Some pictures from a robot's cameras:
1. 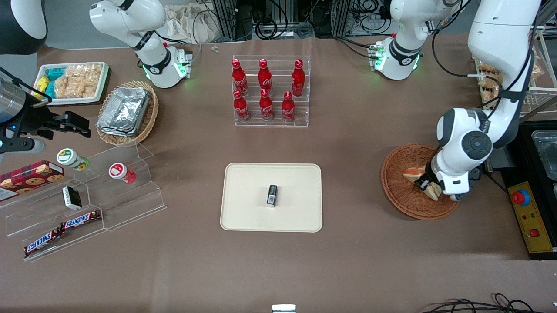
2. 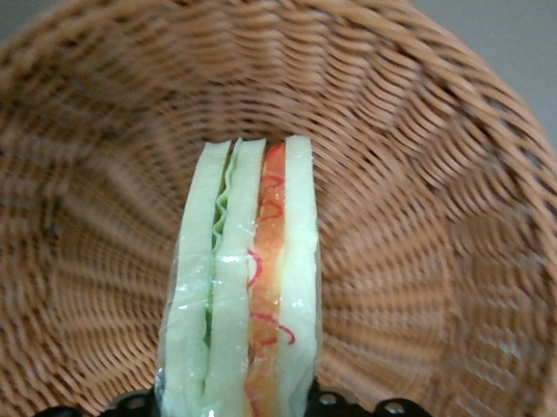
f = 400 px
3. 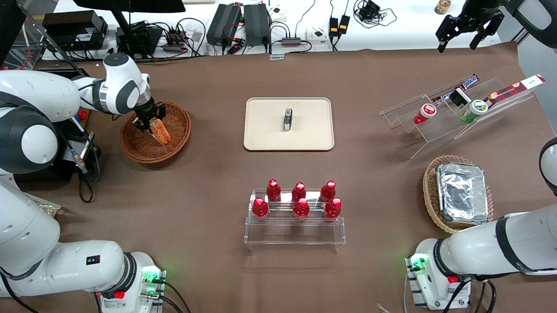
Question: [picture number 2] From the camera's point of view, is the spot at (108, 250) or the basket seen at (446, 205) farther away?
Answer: The spot at (108, 250).

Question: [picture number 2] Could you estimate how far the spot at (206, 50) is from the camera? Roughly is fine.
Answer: About 179 mm.

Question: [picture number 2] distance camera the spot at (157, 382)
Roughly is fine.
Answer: About 123 mm.

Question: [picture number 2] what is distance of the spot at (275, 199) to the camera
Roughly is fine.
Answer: About 153 mm.

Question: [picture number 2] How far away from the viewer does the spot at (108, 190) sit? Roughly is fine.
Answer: About 213 mm.

